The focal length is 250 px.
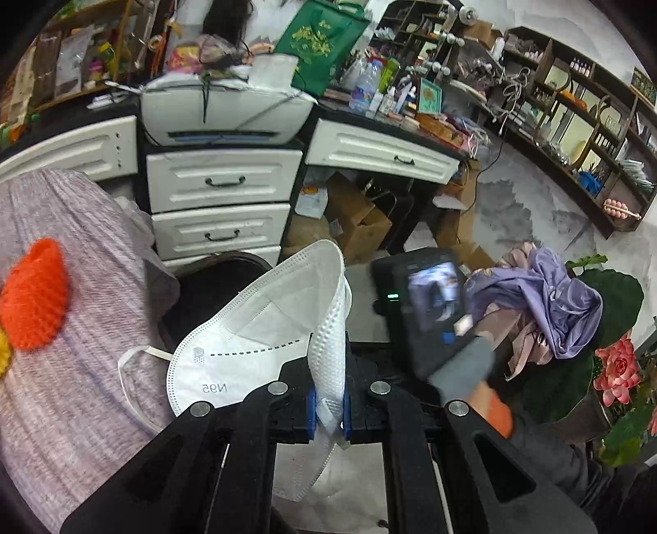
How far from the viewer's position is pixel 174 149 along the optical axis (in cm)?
46.9

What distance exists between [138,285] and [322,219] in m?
0.99

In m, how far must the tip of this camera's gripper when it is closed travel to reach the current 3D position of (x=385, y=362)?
0.08

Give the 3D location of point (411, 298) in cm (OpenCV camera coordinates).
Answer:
(5.6, 1.5, 16.4)

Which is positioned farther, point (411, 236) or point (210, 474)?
point (411, 236)

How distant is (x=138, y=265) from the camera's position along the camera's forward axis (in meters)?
0.16

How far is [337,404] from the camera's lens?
0.261 ft

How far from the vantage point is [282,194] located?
74.8cm

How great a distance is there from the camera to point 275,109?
483 millimetres

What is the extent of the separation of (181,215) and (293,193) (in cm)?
35.9

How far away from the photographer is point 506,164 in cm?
120.4

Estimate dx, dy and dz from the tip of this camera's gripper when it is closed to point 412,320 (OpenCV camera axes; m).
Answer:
(0.056, -0.005, 0.030)

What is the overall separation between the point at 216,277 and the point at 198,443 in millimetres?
406

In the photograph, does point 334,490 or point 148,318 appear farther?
point 334,490

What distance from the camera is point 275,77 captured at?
0.43 metres

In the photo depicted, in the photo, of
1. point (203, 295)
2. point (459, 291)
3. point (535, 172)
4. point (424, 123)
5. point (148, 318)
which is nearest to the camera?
point (148, 318)

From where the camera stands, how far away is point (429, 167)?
0.96 meters

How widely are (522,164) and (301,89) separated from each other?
1.40m

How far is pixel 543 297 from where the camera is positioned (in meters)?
0.50

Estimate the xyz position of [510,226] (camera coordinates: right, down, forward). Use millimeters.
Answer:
(1167, -318, 1297)

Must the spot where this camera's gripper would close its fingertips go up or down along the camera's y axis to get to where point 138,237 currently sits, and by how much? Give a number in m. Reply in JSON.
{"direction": "up", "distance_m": 0.074}

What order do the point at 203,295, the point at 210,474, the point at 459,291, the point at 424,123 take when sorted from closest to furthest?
1. the point at 210,474
2. the point at 459,291
3. the point at 203,295
4. the point at 424,123

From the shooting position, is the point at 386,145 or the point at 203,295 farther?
the point at 386,145

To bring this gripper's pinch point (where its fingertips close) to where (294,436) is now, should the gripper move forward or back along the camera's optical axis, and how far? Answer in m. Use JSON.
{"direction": "back", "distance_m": 0.066}

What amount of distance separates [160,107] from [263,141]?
0.952 feet

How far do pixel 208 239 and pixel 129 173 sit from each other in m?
0.34

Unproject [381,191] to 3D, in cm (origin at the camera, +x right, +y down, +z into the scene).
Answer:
(26.8, -43.7, 123.3)
